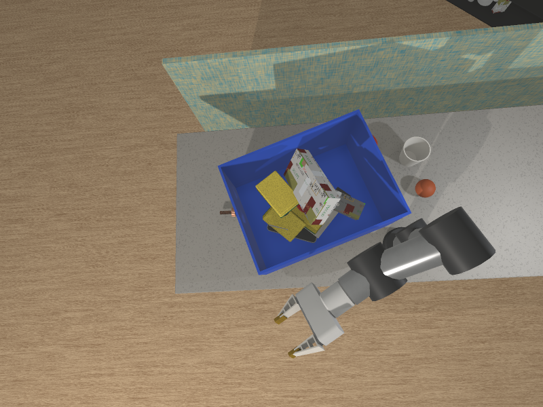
How far off is the cup at 415,151 from the ball at 425,188?
Answer:
5.4 inches
farther from camera: the surface at 174,157 or the cup at 415,151?
Answer:
The surface at 174,157
Which is nearer to us in this shot, the surface at 281,19 or the sponge at 285,223?
Answer:
The sponge at 285,223
how about the surface at 231,211, is it farther than 60 inches from the camera
(Y/N)
Answer:
N
ok so the surface at 391,207 and the surface at 406,188, which one is further away from the camera in this shot
Answer:
The surface at 406,188
In this image, is the ball at 425,188 over 70 inches away from the camera? (Y/N)
Answer:
N
What is the depth value of the surface at 345,161?
Answer:
41.6 inches
